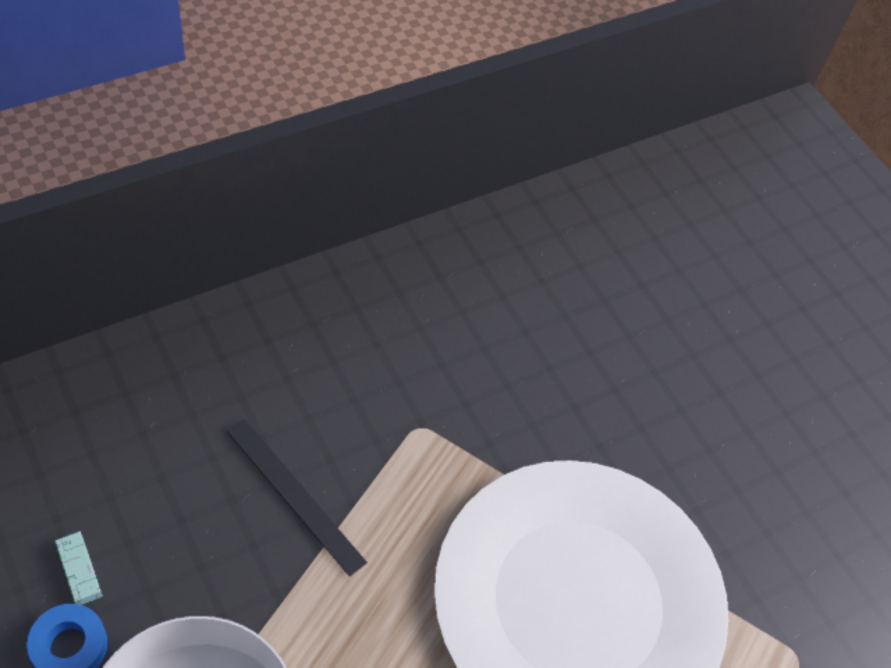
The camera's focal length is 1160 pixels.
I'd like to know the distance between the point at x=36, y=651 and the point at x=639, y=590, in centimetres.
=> About 53 cm
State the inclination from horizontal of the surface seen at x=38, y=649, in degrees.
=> About 1 degree
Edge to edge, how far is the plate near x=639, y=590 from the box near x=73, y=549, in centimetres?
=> About 29 cm
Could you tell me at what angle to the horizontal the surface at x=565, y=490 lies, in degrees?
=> About 15 degrees
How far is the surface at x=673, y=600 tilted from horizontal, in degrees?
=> About 17 degrees
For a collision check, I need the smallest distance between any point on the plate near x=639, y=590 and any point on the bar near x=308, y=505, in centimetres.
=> About 6 cm
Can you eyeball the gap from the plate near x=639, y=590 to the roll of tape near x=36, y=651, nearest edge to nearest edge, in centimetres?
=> About 29 cm
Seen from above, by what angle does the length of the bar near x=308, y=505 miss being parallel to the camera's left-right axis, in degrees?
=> About 49 degrees
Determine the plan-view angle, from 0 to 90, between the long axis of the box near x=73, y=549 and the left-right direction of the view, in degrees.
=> About 64 degrees
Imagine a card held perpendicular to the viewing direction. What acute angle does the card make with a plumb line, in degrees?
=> About 56 degrees
